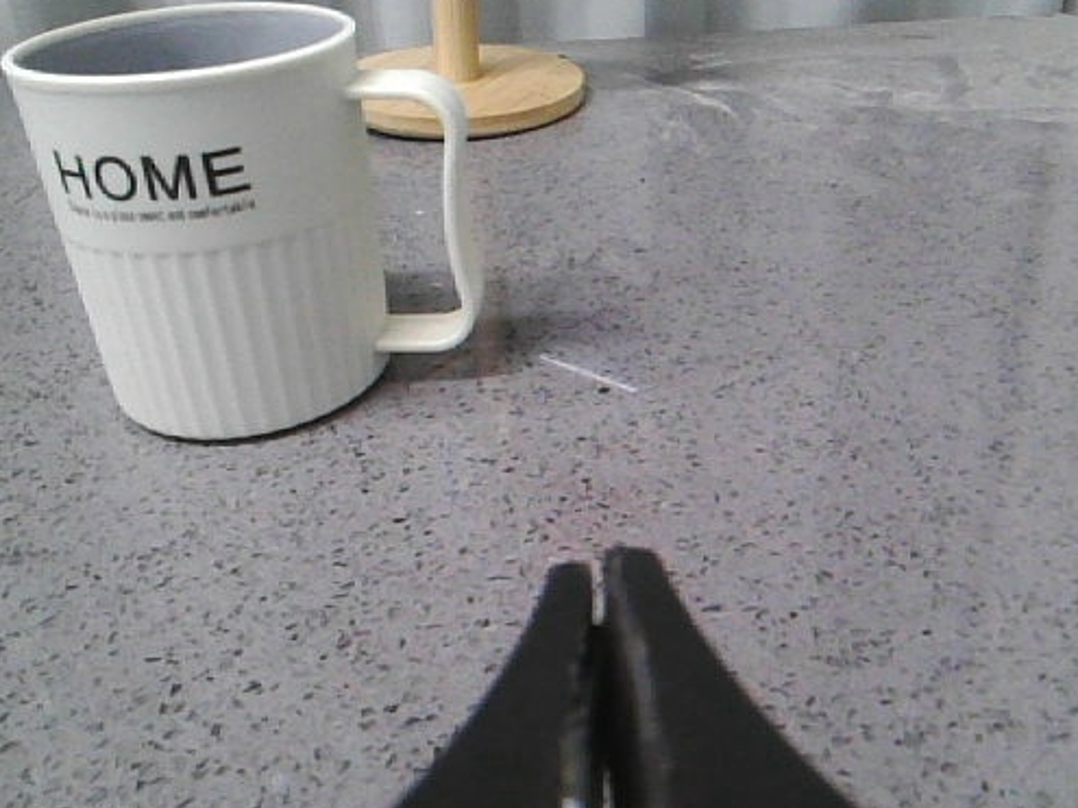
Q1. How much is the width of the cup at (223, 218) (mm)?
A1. I'd say 100 millimeters.

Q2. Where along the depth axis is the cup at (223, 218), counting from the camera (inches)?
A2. Roughly 9.6 inches.

